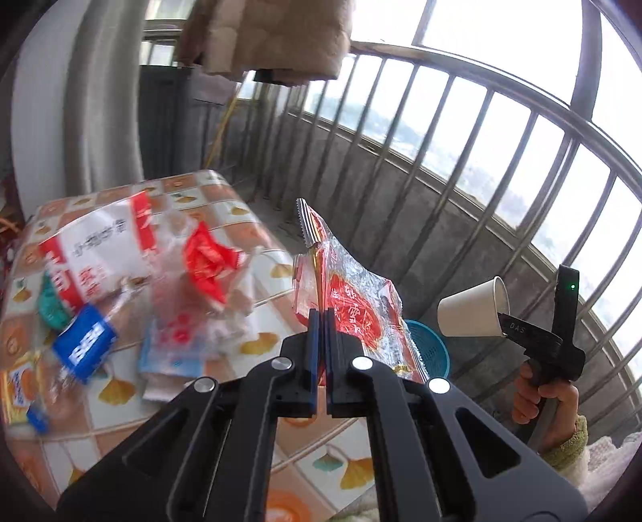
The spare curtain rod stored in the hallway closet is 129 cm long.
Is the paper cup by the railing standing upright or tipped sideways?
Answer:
The paper cup is tipped sideways.
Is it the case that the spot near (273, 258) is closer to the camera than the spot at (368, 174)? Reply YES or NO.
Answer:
YES.
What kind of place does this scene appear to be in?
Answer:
It appears to be a balcony with a curved metal railing and a bright view outside.
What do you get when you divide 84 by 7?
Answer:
Dividing 84 by 7 gives 12.
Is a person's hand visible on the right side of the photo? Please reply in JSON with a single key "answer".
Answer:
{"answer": "yes"}
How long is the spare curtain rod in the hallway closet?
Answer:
The spare curtain rod is 129 cm long.
